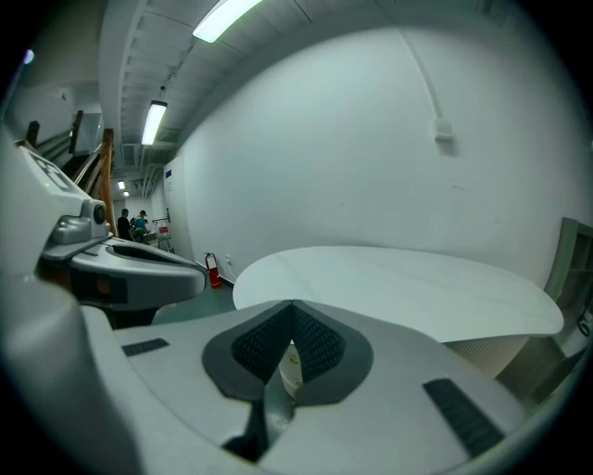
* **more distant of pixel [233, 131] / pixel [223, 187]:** Pixel [223, 187].
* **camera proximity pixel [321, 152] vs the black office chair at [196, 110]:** Not in frame.
